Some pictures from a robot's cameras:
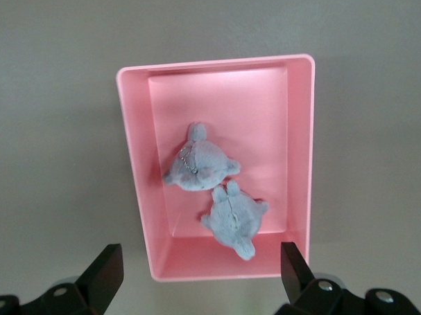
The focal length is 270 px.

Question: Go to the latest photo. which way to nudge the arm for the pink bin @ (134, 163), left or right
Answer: Left

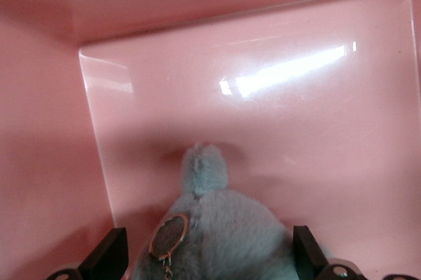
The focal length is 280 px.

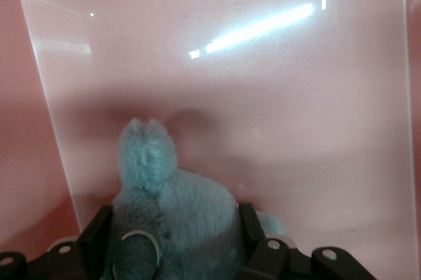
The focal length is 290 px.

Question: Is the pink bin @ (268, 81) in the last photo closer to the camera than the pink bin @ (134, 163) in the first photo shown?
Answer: Yes

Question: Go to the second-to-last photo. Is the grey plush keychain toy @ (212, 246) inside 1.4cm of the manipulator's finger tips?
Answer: No

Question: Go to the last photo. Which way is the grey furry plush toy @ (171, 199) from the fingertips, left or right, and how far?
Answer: 0.1cm to the left

